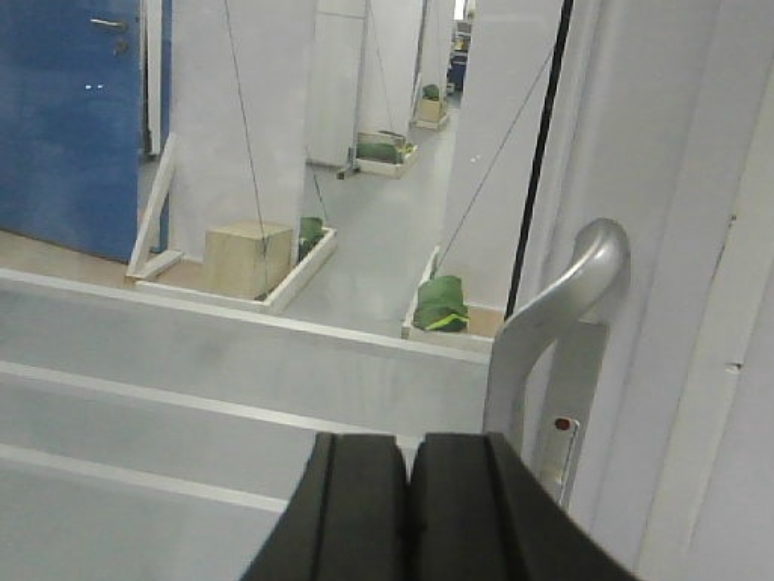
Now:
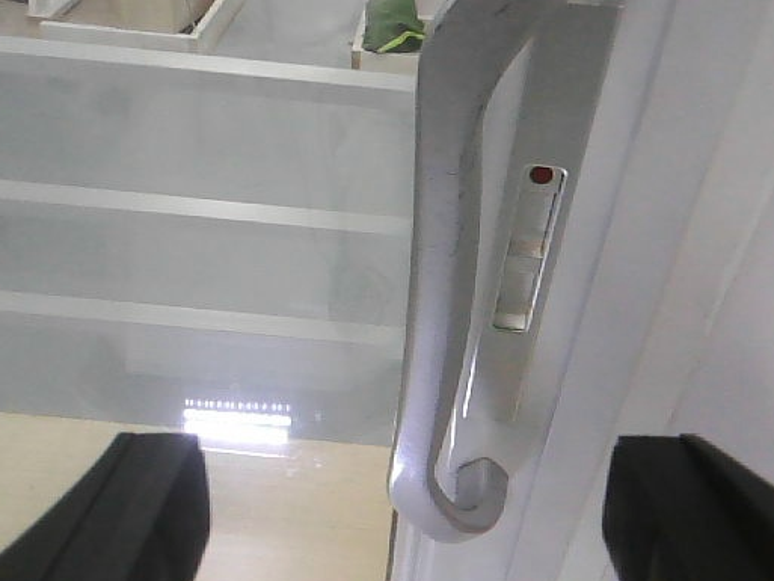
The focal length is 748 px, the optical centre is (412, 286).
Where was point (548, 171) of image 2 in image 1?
[567, 422]
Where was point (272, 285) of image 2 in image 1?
hidden
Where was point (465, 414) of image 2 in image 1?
out of view
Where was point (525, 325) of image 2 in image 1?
hidden
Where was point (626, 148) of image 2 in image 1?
[617, 412]
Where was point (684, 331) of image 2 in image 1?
[666, 553]
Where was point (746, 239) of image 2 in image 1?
[703, 484]
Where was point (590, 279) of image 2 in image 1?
[596, 504]
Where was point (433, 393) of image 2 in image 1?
hidden
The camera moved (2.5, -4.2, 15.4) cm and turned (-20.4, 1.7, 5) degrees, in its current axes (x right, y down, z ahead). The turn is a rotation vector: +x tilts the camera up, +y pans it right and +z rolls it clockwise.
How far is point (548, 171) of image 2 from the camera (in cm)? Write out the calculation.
Match in image 1: (567, 422)
Lens distortion: small
With the camera's turn undone = (567, 422) rotated by (20.4, -1.7, -5) degrees = (544, 140)
Parallax in y = 140 − 171 = -31 px
Pixels from centre = 140 − 286 = -146 px
Depth = (focal length × move down − pixels from centre × move ahead) ÷ parallax = (748 × (-4.2) − (-146) × 15.4) ÷ (-31) = (-3141.6 − (-2248.4)) ÷ (-31) = -893.2 ÷ (-31) = 28.8 cm
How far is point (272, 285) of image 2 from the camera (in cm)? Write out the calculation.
Match in image 1: hidden, so can't triangulate
Depth ≈ 35.3 cm
